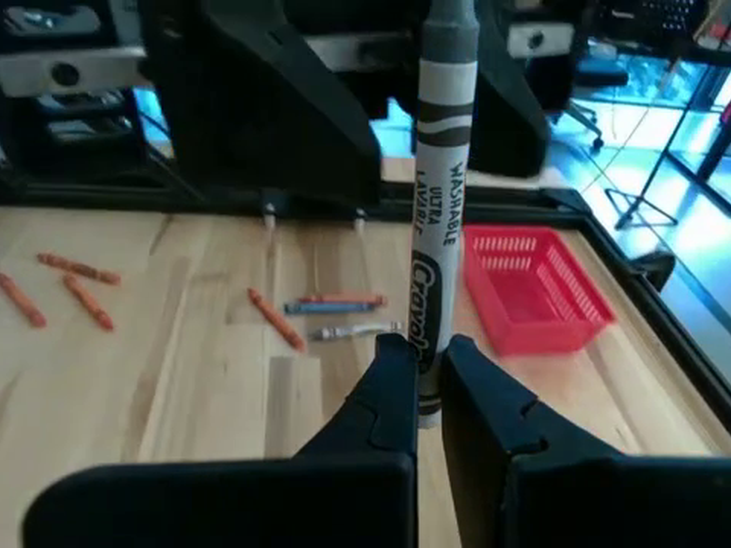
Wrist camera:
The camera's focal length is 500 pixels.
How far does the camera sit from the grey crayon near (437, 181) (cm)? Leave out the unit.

8.6

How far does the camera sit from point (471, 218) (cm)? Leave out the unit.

64.3

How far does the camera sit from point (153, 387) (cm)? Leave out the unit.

40.4

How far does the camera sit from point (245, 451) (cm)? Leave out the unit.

37.0

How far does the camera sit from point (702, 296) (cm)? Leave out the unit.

206.7

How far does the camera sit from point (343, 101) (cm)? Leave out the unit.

9.4

